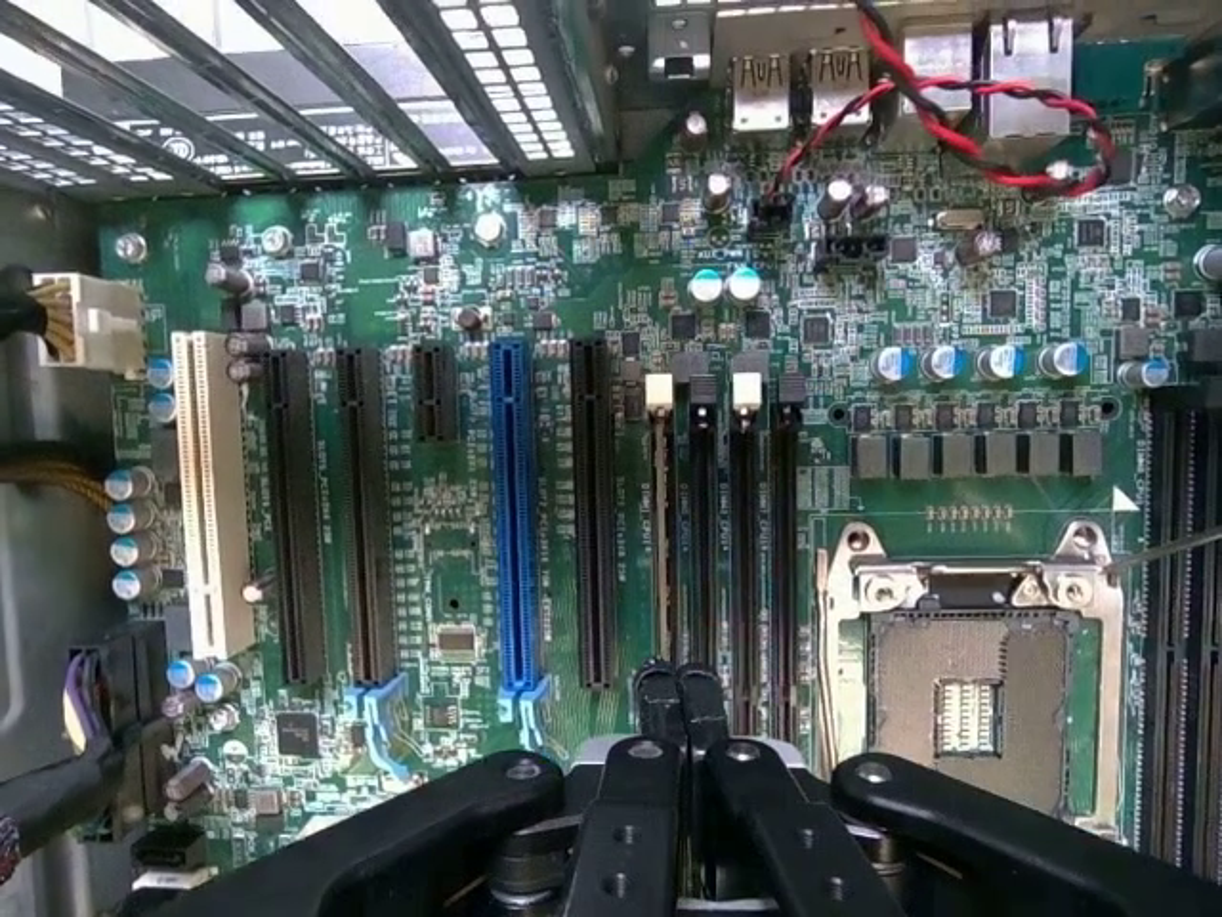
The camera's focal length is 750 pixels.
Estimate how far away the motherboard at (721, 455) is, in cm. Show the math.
Physical span: about 26.4 cm
Opposite edges: (150, 471), (1150, 444)
Apparent span = sqrt((1150 - 150)^2 + (471 - 444)^2) = 1000 px
Distance = focal length * physical span / apparent span = 750 * 26.4 / 1000 = 19.8 cm
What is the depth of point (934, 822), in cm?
9.1
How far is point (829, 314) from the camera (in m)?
0.190
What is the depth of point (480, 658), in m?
0.205
